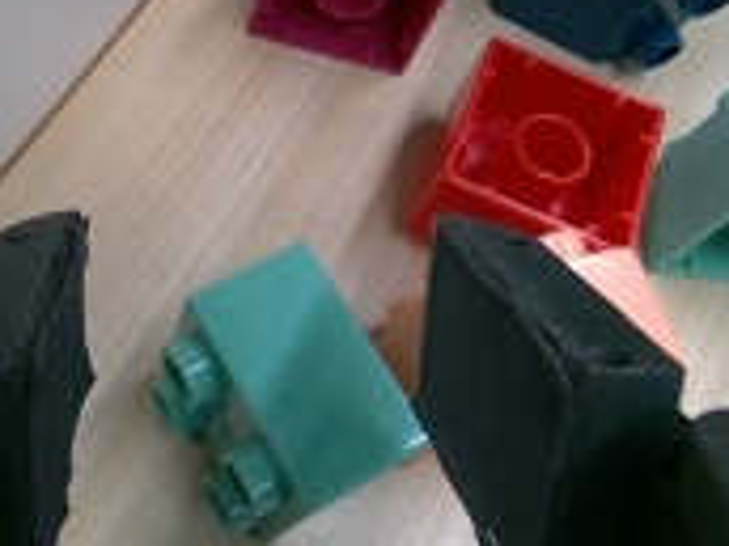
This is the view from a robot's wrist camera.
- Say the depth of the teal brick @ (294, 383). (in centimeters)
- It's roughly 11.7 centimeters from the lens.
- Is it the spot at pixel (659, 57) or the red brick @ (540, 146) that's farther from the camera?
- The spot at pixel (659, 57) is more distant.
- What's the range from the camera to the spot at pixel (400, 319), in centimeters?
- Close to 13.1 centimeters.
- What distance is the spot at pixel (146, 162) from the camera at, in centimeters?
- It's 16.0 centimeters away.
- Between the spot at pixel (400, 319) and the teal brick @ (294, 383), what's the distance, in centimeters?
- Best guess: 2.1 centimeters.
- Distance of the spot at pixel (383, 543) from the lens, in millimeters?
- Depth: 145 millimeters.
